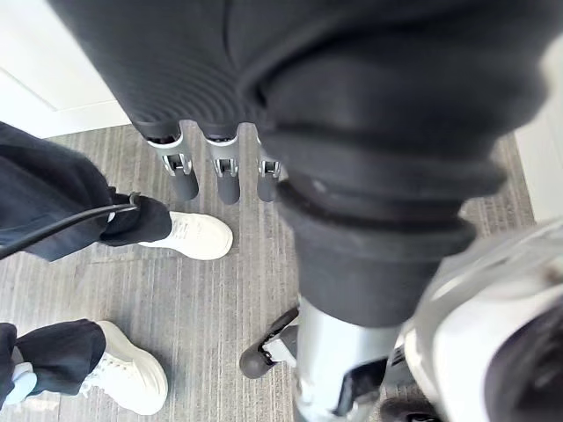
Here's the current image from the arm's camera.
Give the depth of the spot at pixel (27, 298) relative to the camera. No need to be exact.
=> Depth: 74 centimeters.
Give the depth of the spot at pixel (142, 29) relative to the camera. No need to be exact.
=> Depth: 6 centimeters.
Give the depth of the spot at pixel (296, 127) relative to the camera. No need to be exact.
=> Depth: 6 centimeters.
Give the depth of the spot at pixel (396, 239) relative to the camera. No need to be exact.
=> Depth: 7 centimeters.
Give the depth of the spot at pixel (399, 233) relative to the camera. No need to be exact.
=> Depth: 7 centimeters.
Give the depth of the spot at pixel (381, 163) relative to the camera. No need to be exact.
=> Depth: 6 centimeters.
